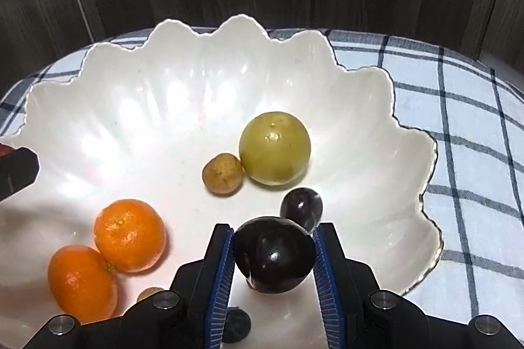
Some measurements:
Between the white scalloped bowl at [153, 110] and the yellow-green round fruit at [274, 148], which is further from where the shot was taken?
the white scalloped bowl

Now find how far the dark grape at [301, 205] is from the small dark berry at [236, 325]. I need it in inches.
3 inches

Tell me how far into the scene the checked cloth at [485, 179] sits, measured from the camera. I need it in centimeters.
23 centimeters

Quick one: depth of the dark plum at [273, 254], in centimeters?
10 centimeters

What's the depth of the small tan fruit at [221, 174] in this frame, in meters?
0.22 meters

